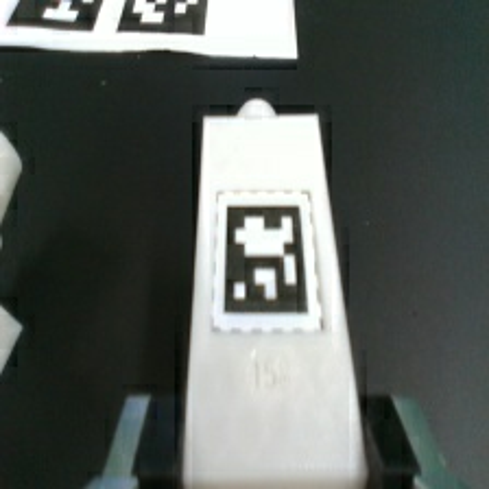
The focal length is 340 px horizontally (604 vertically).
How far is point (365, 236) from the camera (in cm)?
13.4
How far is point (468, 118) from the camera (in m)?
0.162
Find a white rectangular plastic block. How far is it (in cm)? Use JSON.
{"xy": [271, 400], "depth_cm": 6.7}
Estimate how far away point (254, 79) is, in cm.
17.4
